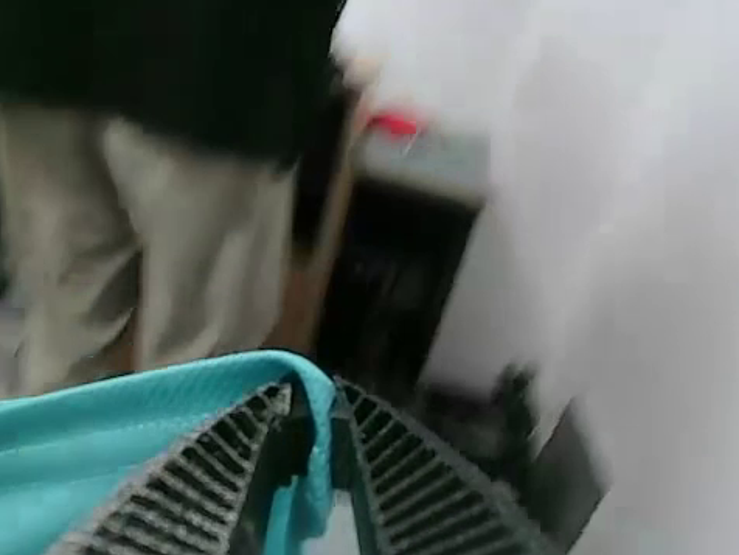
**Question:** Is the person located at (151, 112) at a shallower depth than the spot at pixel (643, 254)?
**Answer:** yes

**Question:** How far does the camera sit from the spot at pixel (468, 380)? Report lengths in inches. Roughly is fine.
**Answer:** Depth: 66 in.

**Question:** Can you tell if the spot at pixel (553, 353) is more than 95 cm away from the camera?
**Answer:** yes

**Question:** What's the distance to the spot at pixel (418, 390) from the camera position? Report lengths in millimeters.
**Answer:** Roughly 1624 mm from the viewpoint.

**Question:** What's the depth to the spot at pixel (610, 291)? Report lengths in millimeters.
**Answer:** Around 1347 mm.

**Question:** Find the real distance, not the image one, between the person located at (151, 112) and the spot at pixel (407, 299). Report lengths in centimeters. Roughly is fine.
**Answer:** ~86 cm

